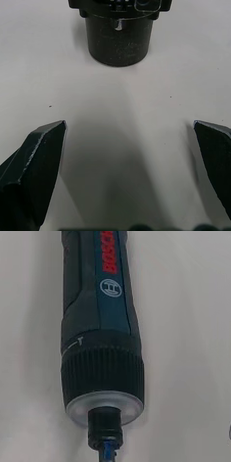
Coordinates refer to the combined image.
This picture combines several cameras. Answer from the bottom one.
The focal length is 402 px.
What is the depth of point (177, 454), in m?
0.17
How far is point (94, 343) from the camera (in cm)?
16.2
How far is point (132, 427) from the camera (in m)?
0.18
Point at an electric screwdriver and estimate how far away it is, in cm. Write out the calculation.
Pixel: (102, 307)
Opposite edges: (62, 393), (144, 393)
Span in the image = 144 − 62 = 82 px
True span ≈ 3.3 cm
Depth = focal length × true span / span in the image = 402 × 3.3 / 82 = 16.2 cm
